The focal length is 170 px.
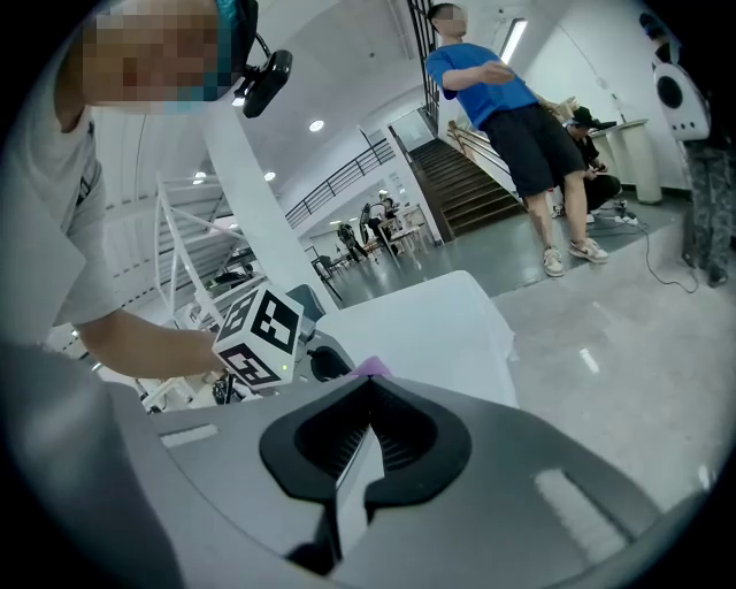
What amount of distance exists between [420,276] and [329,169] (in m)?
6.425

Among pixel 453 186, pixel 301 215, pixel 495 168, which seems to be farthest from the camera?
pixel 301 215

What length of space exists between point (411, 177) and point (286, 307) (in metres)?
2.844

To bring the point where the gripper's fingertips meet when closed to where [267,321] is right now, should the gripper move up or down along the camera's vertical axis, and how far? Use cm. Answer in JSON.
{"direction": "up", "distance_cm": 2.2}

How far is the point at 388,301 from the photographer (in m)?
0.571

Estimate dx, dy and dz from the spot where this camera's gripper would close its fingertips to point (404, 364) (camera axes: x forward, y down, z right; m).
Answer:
(0.181, 0.078, 0.065)

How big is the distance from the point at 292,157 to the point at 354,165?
8.011 ft

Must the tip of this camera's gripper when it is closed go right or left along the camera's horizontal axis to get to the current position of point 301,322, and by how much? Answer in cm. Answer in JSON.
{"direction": "left", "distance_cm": 7.6}

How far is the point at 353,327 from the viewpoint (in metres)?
0.531

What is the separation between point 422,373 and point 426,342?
0.073 m

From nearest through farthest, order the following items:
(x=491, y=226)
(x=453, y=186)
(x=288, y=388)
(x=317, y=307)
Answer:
(x=288, y=388), (x=317, y=307), (x=491, y=226), (x=453, y=186)

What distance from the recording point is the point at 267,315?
0.155m

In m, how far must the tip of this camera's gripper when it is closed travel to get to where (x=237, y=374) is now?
0.143

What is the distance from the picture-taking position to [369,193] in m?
5.991

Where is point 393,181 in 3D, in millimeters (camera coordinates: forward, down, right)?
(5435, -3743, 790)

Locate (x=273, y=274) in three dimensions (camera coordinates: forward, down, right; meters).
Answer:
(1.101, -0.103, -0.672)

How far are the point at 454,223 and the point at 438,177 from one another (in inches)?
69.42

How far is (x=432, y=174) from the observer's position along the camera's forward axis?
144.05 inches

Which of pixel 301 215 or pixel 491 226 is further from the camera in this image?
pixel 301 215

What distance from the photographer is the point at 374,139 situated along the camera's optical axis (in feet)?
18.536

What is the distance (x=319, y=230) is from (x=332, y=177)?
2.147m

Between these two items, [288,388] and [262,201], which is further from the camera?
[262,201]

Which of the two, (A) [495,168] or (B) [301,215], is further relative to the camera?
(B) [301,215]

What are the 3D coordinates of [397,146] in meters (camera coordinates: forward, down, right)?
(2.189, -2.162, 0.398)

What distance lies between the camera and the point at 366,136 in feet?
18.052

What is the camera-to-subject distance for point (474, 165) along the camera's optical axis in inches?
118.36

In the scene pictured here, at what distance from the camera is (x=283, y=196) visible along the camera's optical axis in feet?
20.364
